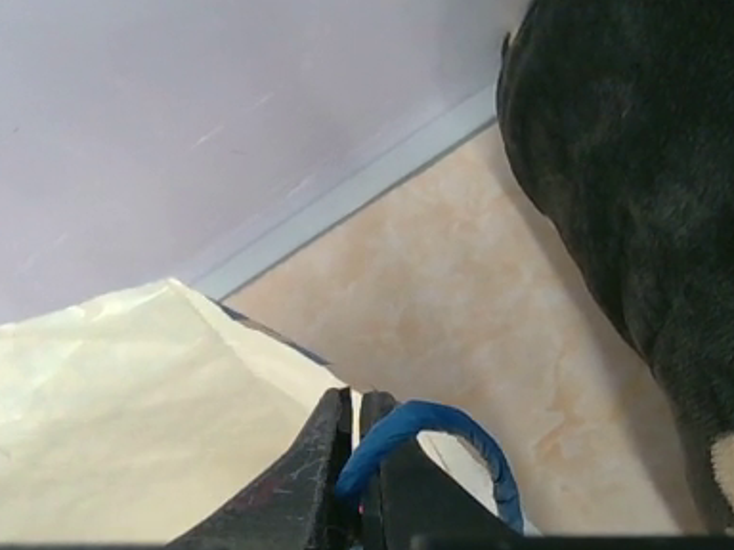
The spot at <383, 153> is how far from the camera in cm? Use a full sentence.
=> The estimated depth of the spot at <383, 153> from the camera is 46.8 cm.
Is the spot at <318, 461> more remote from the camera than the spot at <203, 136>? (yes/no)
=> No.
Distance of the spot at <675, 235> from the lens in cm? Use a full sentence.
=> From the lens, the spot at <675, 235> is about 22.6 cm away.
